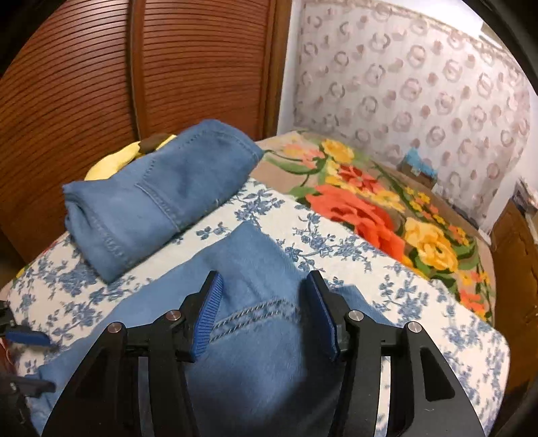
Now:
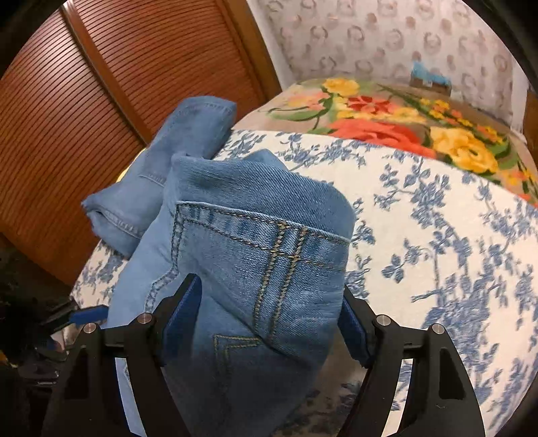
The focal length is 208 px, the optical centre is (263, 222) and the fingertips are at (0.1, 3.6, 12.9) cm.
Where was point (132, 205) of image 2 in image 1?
[131, 226]
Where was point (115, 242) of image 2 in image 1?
[96, 260]
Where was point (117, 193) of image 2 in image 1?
[112, 199]
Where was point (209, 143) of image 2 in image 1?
[229, 186]
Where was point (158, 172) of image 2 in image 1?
[167, 197]
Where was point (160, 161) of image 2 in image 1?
[171, 183]
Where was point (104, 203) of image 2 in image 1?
[93, 204]
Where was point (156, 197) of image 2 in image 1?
[159, 228]
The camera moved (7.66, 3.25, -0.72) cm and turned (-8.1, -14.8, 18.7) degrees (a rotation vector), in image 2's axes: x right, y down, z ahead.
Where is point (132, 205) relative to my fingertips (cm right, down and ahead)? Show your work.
Match in image 1: (131, 226)
Lens distortion: too large to triangulate
Depth: about 21.8 cm
Right of the camera: about -16.0 cm
Down from the camera: about -2.1 cm
Offset = (right, down, depth) - fingertips = (-16.0, -2.1, 21.8) - (0.1, 3.6, 12.9) = (-16.1, -5.7, 8.9) cm
Between the fingers? no
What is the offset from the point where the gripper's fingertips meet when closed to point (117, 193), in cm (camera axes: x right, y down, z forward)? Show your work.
Match in image 1: (112, 199)
Lens distortion: too large to triangulate
Depth: about 22.9 cm
Right of the camera: about -19.8 cm
Down from the camera: about -4.0 cm
Offset = (right, down, depth) - fingertips = (-19.8, -4.0, 22.9) - (0.1, 3.6, 12.9) = (-19.9, -7.6, 10.0) cm
Between the fingers? no
